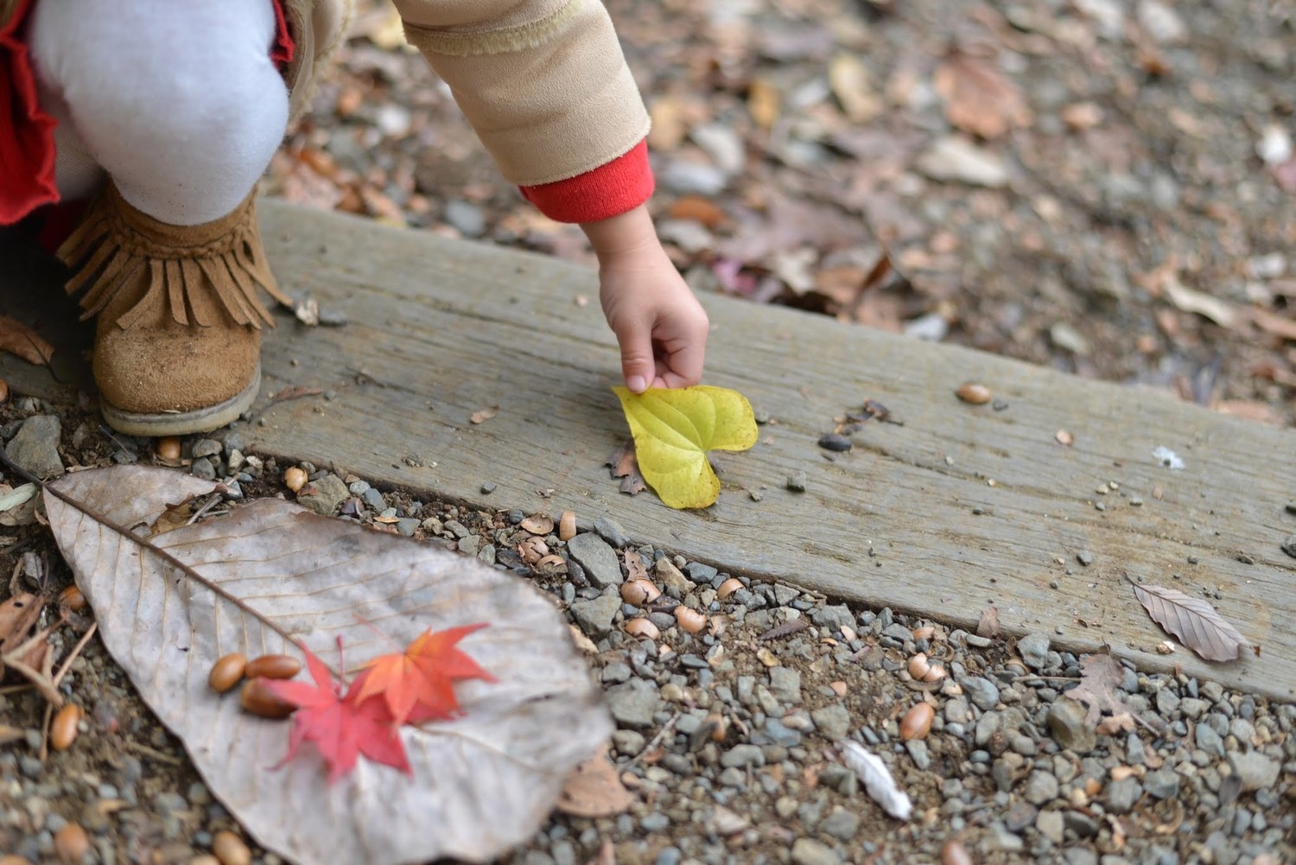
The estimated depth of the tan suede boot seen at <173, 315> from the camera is 74.3 centimetres.
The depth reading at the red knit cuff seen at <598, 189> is 74.4 centimetres.
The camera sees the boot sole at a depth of 73.9 centimetres.
